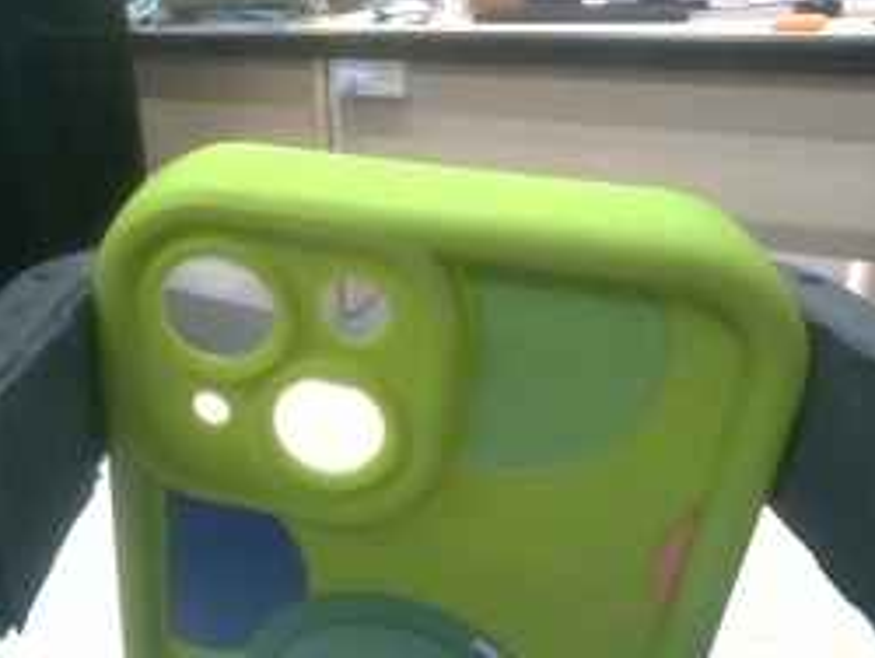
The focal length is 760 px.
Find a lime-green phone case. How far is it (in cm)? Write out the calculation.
Location: (453, 376)
Edges: (106, 400), (796, 400)
Size in pixels = 796 - 106 = 690 px
True size: about 7.8 cm
Depth = focal length * true size / size in pixels = 760 * 7.8 / 690 = 8.6 cm
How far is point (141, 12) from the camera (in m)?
1.909
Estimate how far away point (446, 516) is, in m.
0.090
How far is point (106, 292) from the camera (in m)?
0.088
